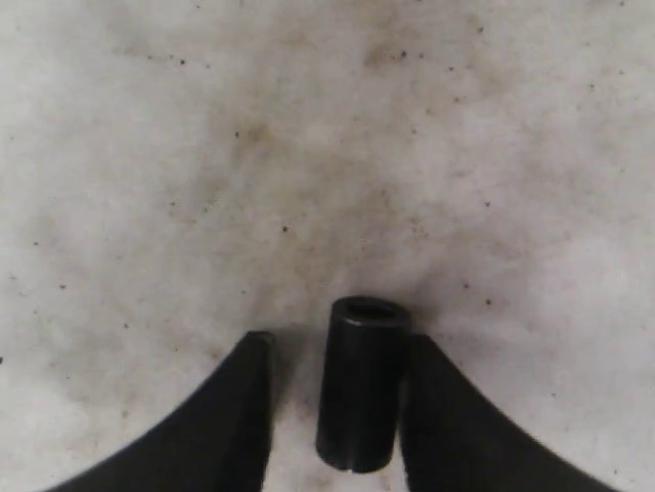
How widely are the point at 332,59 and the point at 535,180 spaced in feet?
0.171

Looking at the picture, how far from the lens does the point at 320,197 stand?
0.375ft

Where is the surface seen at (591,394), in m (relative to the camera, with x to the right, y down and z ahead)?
(0.062, 0.040, 0.121)

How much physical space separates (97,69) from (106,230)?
3.6cm

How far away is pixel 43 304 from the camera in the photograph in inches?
4.75

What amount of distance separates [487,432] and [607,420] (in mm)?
65

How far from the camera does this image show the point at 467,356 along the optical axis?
120 mm

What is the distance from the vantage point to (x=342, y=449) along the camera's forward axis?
0.110 m

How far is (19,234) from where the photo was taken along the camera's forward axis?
11.8cm

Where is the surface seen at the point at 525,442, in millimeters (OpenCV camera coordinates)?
(28, 31, 74)

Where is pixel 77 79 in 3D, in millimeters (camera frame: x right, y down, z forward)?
(-55, -32, 111)

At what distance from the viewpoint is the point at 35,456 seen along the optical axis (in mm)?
128

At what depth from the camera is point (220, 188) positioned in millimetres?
115

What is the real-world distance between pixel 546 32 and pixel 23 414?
0.150m

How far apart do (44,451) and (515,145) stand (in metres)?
0.135

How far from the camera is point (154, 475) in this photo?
62 millimetres

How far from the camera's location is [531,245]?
0.115m

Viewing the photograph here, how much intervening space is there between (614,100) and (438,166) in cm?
3.9
